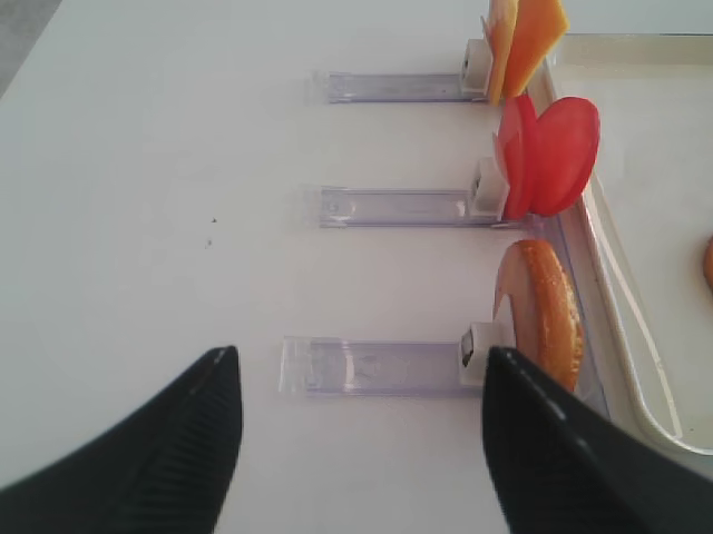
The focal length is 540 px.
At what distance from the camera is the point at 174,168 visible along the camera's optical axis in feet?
1.464

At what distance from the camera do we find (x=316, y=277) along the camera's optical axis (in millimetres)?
377

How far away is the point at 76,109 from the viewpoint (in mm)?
494

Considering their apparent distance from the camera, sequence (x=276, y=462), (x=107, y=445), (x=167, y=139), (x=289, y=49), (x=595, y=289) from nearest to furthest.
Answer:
1. (x=107, y=445)
2. (x=276, y=462)
3. (x=595, y=289)
4. (x=167, y=139)
5. (x=289, y=49)

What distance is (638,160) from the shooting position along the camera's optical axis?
41.5 cm

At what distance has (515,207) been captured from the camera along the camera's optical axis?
0.363 meters

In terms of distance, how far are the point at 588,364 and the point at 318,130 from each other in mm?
279

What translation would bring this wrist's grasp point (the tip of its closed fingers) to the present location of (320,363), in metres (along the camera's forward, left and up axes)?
(0.218, 0.024, -0.048)

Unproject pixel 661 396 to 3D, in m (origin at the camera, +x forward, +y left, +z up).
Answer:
(0.308, -0.170, -0.087)

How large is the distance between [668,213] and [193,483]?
38.6 cm

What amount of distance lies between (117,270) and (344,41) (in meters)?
0.308

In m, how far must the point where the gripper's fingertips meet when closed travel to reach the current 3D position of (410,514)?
0.201

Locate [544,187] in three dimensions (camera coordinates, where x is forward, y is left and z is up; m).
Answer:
(0.358, -0.122, 0.036)

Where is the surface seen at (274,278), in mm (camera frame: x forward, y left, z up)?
(378, 58, -26)

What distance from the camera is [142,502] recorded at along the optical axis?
6.8 centimetres

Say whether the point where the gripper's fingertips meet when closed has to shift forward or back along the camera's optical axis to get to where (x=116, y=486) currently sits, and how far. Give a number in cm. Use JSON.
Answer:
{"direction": "back", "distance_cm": 5.4}

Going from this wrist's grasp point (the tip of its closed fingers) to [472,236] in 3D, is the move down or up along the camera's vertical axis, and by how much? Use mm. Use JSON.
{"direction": "up", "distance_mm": 32}

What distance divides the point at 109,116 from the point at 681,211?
0.466m

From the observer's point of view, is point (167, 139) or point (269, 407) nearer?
point (269, 407)

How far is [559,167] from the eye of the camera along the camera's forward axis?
1.133 ft

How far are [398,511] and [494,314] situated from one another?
0.124 metres

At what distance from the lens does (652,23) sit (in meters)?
0.526

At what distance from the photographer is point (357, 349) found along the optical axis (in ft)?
1.124

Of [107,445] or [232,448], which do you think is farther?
[232,448]

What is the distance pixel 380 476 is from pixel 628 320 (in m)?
0.177

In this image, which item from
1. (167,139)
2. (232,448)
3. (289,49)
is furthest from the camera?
(289,49)
